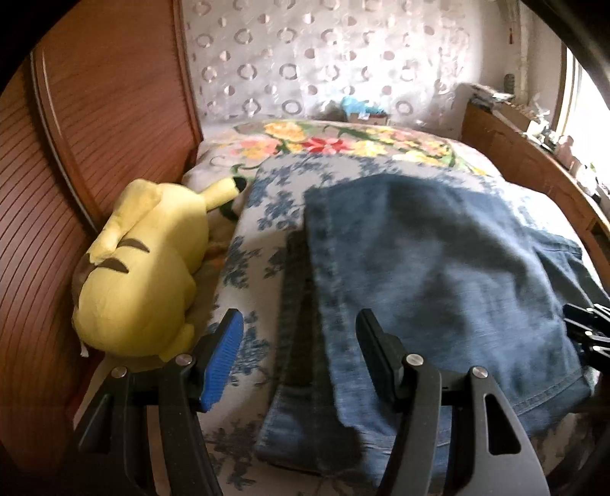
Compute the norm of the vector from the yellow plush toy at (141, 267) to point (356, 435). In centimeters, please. ~33.9 centimeters
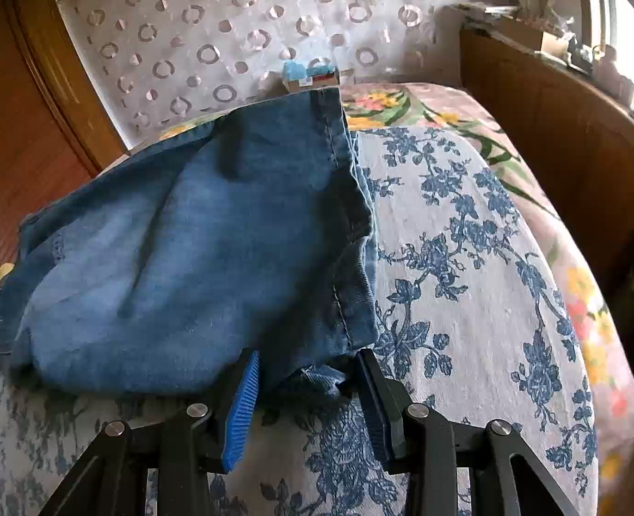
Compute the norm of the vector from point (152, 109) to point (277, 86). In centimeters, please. ~94.4 centimeters
